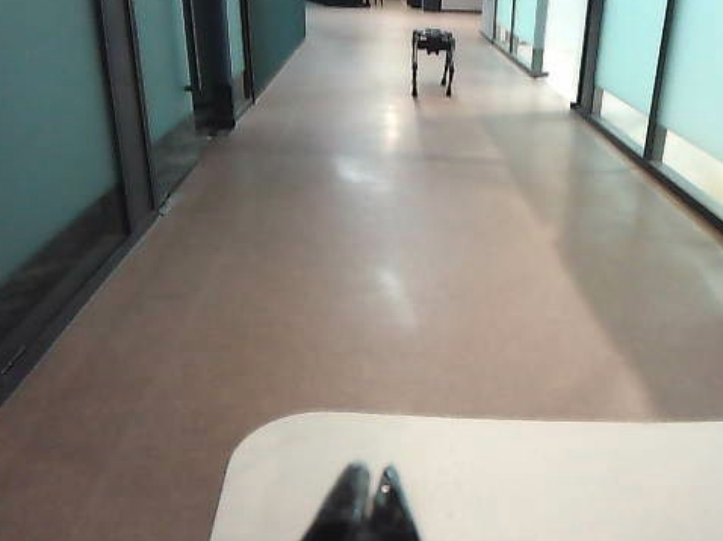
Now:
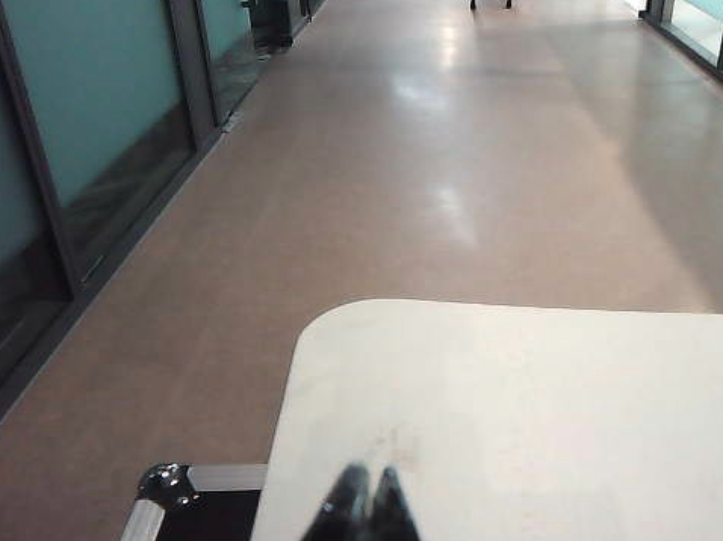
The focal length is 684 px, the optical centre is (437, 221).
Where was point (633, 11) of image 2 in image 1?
[565, 102]
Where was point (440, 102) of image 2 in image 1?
[381, 186]
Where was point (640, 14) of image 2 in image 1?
[572, 105]
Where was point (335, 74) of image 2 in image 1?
[276, 157]
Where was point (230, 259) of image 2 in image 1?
[161, 347]
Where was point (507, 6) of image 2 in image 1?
[447, 95]
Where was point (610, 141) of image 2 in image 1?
[546, 226]
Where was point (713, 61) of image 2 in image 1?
[639, 152]
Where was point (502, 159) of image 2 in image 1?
[442, 243]
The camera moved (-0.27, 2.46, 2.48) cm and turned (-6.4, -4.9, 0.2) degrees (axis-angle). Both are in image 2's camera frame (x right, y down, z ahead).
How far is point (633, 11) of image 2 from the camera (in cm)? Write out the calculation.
In image 1: (565, 102)
Lens distortion: small
Without the rotation = (565, 102) rotated by (6.4, 4.9, -0.2) degrees = (630, 17)
Disparity in y = 17 − 11 = 6 px, too small to triangulate
Estimated depth ≈ 481.0 cm
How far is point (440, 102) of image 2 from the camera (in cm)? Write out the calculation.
In image 1: (381, 186)
Lens distortion: small
Without the rotation = (381, 186) rotated by (6.4, 4.9, -0.2) degrees = (439, 109)
Disparity in y = 109 − 102 = 7 px, too small to triangulate
Estimated depth ≈ 312.7 cm
